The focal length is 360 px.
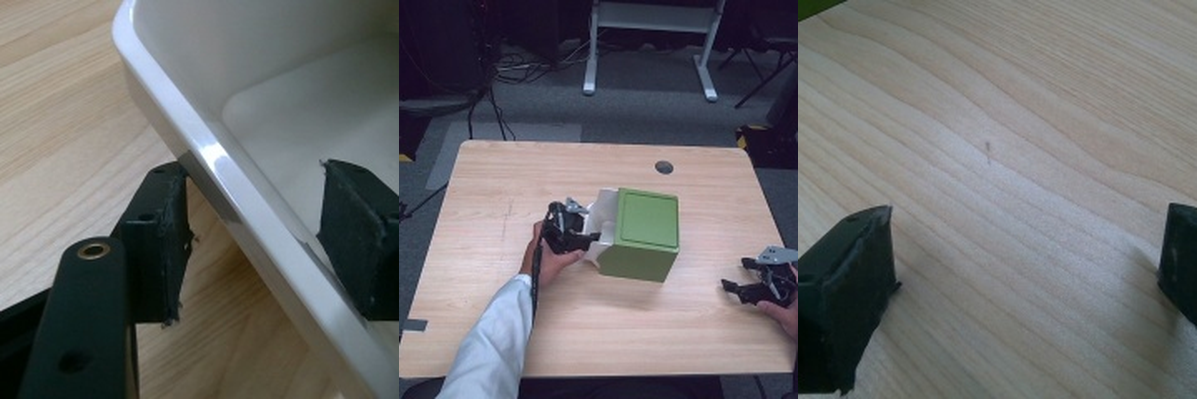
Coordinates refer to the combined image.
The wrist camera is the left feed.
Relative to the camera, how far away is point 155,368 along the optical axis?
11.7cm

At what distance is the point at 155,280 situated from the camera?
0.081m

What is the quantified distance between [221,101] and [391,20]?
0.358ft

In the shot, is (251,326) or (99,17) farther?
(99,17)

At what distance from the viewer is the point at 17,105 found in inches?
6.36

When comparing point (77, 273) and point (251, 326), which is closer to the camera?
point (77, 273)

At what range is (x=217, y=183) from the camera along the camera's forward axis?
8.1cm

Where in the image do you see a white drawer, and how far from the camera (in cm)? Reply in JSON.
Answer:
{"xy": [345, 117], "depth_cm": 16.6}

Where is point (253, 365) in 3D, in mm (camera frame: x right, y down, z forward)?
(18, 55, 118)

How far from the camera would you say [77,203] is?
14.2 centimetres

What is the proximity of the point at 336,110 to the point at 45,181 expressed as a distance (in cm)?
13.2

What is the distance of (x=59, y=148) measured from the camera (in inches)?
6.00

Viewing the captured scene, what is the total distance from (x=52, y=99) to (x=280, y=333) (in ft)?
0.444

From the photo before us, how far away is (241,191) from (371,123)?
0.390 ft

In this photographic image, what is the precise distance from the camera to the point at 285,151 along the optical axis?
0.157 metres

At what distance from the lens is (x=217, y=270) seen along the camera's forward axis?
0.131m

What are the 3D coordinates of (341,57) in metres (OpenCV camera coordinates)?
(0.075, -0.075, 0.182)

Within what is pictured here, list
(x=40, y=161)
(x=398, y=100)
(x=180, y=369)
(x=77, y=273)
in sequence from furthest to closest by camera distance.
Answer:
(x=398, y=100)
(x=40, y=161)
(x=180, y=369)
(x=77, y=273)
